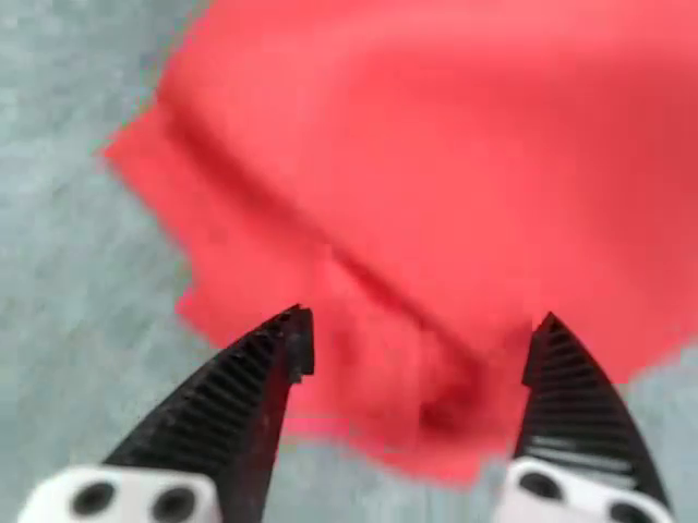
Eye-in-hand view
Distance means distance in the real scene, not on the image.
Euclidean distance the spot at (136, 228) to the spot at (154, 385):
0.06 m
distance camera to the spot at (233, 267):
0.16 m
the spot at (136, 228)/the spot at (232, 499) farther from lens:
The spot at (136, 228)
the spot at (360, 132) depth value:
0.15 m
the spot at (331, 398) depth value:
0.18 m
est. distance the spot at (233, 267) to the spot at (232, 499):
0.09 m
